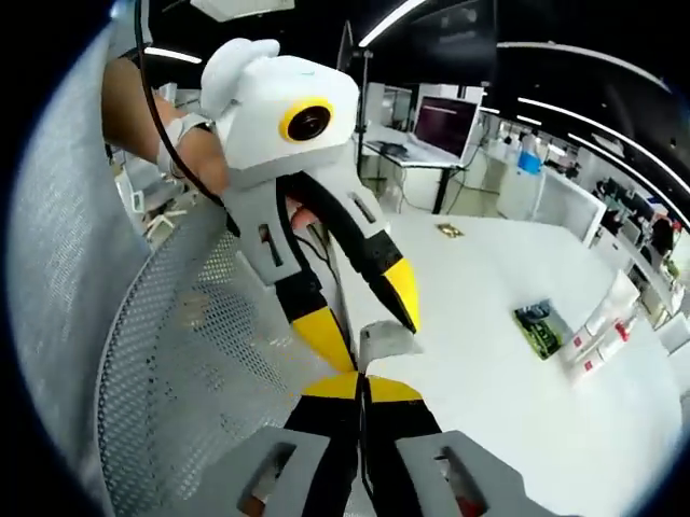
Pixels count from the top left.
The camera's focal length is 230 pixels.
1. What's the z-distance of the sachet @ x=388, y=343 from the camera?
about 14 centimetres
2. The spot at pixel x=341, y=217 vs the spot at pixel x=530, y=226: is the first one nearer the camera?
yes
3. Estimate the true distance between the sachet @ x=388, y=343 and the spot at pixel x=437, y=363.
about 18 centimetres
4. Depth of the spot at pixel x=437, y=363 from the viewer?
about 27 centimetres
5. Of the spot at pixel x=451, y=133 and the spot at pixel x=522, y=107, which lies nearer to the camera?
the spot at pixel x=451, y=133
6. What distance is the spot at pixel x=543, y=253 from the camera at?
about 54 centimetres
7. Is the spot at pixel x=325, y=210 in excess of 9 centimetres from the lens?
yes
